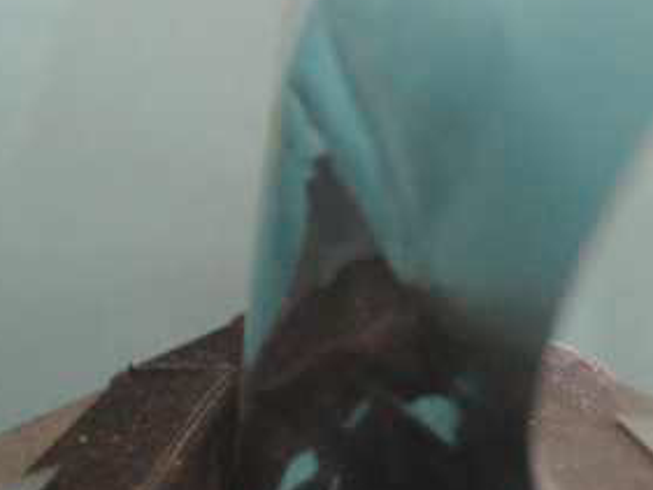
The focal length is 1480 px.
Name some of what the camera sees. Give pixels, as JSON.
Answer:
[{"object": "foil", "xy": [454, 89]}]

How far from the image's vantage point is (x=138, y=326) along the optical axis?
0.183 metres

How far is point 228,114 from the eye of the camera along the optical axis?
0.202 meters

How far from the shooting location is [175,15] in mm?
212

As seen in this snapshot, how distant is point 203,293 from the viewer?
0.612ft

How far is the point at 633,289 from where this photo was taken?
194 mm

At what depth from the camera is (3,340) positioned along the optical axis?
0.590ft

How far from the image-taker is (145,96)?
0.665 ft
